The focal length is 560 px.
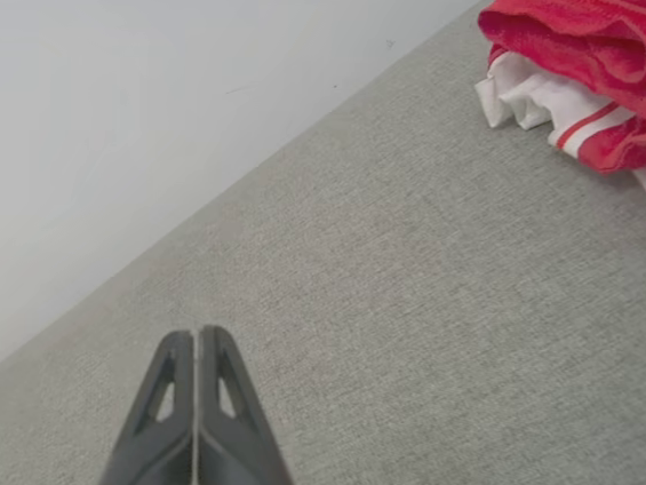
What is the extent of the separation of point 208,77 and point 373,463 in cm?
47.7

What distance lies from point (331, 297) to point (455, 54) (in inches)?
7.83

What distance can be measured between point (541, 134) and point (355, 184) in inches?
3.79

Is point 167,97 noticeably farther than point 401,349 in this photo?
Yes

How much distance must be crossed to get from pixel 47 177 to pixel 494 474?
550 millimetres

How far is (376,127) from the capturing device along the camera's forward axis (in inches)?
14.66

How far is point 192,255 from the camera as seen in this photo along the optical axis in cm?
38.5

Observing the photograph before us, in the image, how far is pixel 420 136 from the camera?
0.34 meters

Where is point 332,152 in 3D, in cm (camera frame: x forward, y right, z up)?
(37.7, 0.4, 5.8)

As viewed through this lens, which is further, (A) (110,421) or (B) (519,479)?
(A) (110,421)

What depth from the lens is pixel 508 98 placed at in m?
0.28

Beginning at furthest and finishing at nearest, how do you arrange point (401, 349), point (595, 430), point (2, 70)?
point (2, 70)
point (401, 349)
point (595, 430)

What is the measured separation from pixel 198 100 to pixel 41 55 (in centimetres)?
17.0

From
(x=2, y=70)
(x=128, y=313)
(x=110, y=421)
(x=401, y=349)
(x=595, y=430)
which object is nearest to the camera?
(x=595, y=430)

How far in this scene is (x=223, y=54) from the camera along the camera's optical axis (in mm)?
583

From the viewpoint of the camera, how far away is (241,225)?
0.37m

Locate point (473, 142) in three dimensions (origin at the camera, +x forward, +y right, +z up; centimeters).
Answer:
(30.5, 7.2, 5.0)

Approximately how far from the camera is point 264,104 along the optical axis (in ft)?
2.03

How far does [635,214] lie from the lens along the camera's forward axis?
22.9 centimetres

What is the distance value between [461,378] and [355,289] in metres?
0.07

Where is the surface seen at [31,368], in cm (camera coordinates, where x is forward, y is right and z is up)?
(41.2, -23.1, -10.3)

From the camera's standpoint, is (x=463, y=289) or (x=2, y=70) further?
(x=2, y=70)

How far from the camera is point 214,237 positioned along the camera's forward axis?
1.272ft
